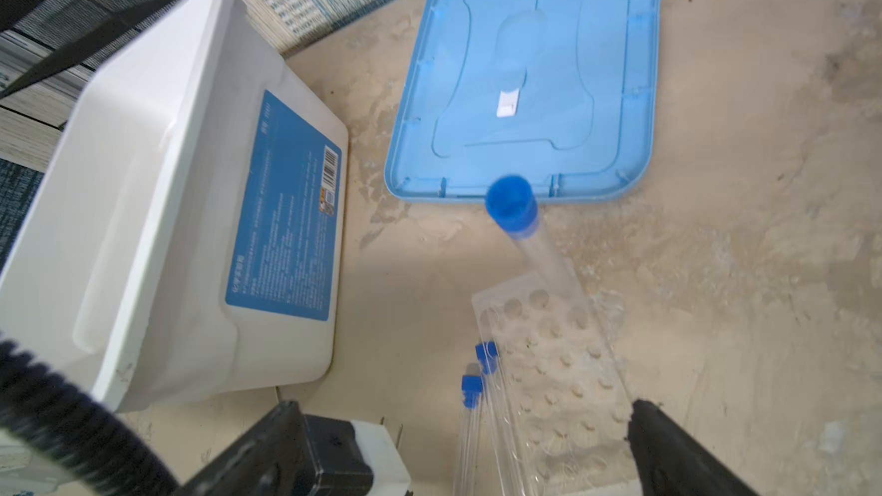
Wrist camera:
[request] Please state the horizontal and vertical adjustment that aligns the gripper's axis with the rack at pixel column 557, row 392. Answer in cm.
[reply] Move 6.6 centimetres to the right and 11.2 centimetres down.
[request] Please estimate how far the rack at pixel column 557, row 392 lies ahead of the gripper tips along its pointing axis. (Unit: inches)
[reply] Approximately 4.0 inches.
